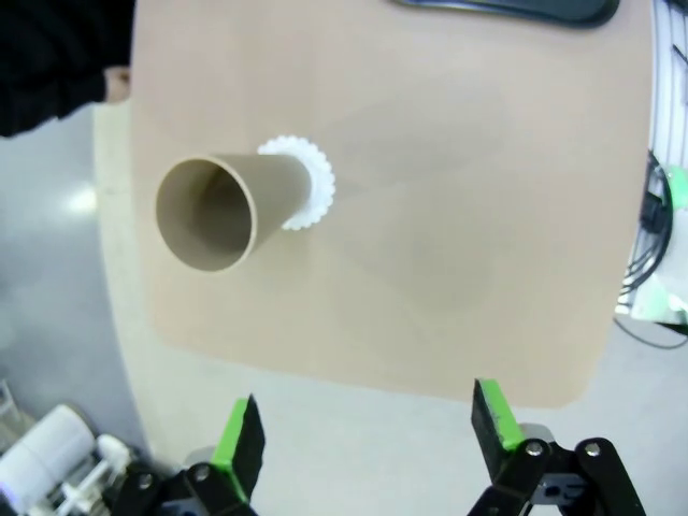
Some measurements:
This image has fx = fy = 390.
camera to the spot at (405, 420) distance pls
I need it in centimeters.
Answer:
145.6
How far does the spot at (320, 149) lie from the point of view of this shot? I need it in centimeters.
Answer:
38.1
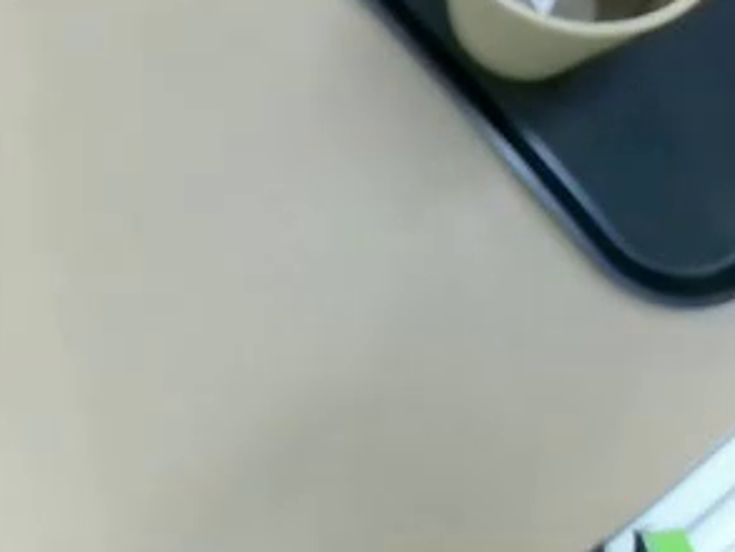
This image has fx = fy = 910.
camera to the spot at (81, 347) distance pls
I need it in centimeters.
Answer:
40.1
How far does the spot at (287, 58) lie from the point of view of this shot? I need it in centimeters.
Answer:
38.3
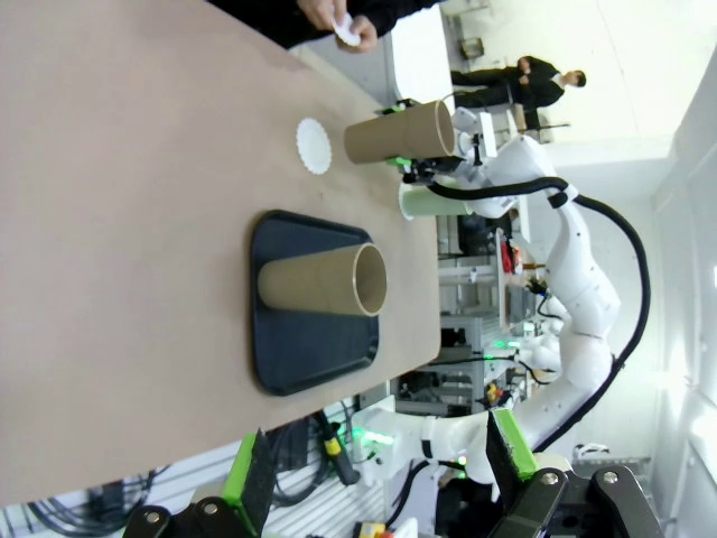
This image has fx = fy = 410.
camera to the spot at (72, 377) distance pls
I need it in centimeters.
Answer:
30.6
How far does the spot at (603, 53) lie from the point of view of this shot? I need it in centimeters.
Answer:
347.5
